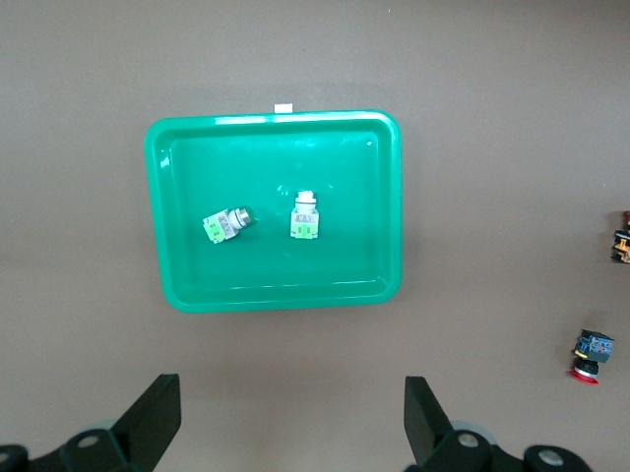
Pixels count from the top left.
the tray located at column 277, row 296 forward distance from tips along the tool axis: 37.6 cm
the tray located at column 277, row 296 sideways distance from gripper: left 4.9 cm
